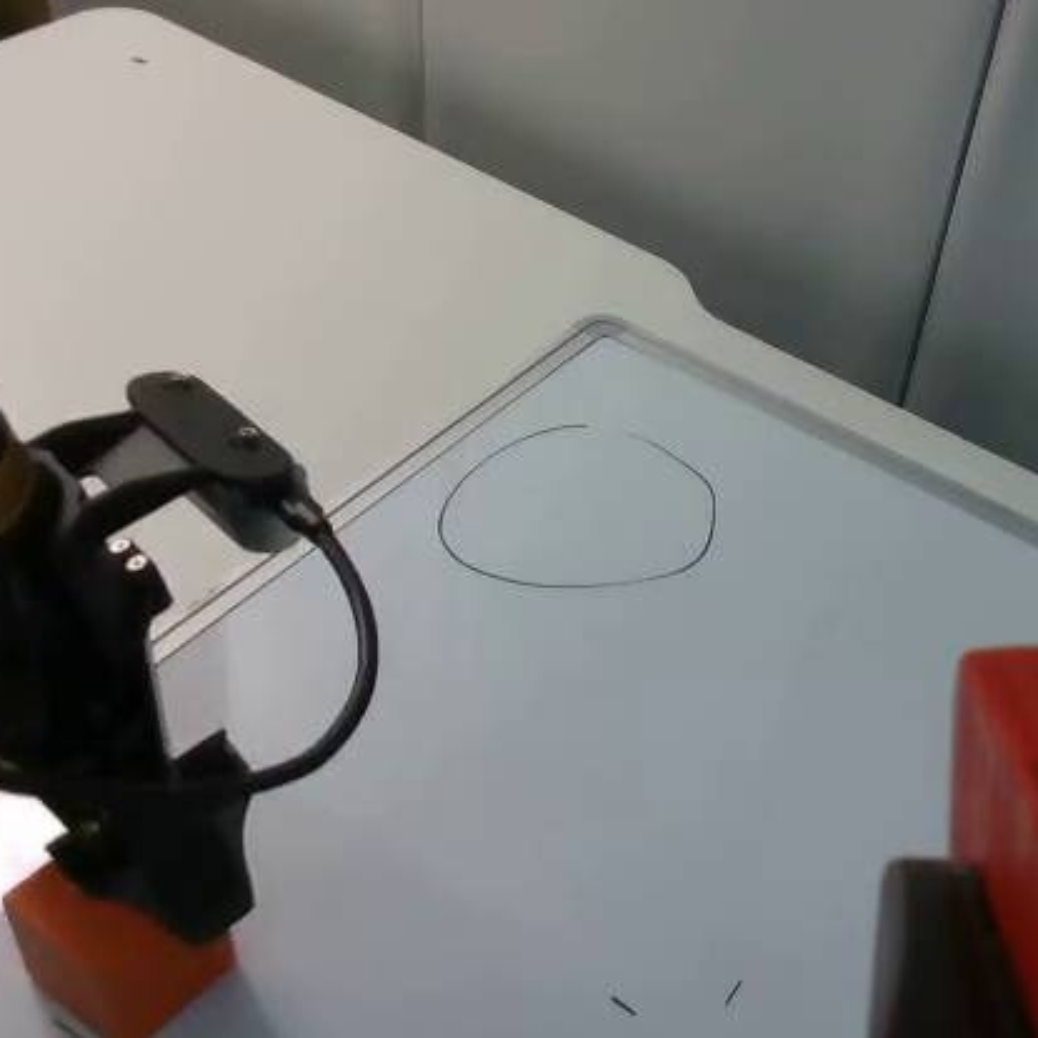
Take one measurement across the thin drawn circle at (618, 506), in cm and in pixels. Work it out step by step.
True span: about 13.4 cm
Edge pixels: (443, 506), (716, 506)
Span in the image = 716 - 443 = 273 px
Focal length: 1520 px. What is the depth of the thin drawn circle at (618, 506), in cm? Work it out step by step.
Depth = focal length * true span / span in the image = 1520 * 13.4 / 273 = 74.6 cm
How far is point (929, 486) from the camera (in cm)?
80.0
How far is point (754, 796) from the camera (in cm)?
63.3
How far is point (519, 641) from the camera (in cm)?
67.9
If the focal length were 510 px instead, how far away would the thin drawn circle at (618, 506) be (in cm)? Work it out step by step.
Depth = focal length * true span / span in the image = 510 * 13.4 / 273 = 25.0 cm
